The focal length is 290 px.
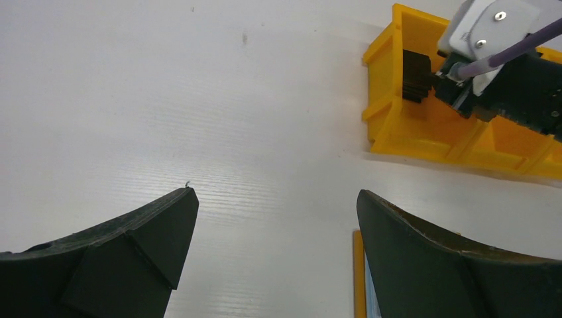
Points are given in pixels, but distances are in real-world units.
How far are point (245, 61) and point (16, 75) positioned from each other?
0.777 ft

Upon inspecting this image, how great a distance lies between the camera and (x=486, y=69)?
198 mm

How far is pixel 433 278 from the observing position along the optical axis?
71 mm

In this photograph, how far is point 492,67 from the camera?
0.640 feet

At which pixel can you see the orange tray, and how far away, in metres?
[424, 132], 0.410 metres

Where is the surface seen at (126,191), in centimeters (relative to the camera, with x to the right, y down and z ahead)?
(-16.2, 2.9, 29.1)

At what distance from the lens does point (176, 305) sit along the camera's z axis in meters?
0.280

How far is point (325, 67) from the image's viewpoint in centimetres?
38.9

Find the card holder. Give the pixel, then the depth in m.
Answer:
(358,271), 0.335 m

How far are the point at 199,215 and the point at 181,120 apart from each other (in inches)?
4.23

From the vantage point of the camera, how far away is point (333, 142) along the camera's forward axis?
1.204 feet

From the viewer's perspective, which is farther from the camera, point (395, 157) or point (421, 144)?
point (395, 157)

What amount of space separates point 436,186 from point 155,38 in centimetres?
40.8

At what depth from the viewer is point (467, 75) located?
0.209m

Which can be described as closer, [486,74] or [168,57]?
[486,74]

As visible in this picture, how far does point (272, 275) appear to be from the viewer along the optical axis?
31.1cm

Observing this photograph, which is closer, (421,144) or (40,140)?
(40,140)

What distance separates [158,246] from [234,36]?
320mm

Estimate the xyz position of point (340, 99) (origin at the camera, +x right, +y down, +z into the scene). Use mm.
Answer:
(75, -84, 384)
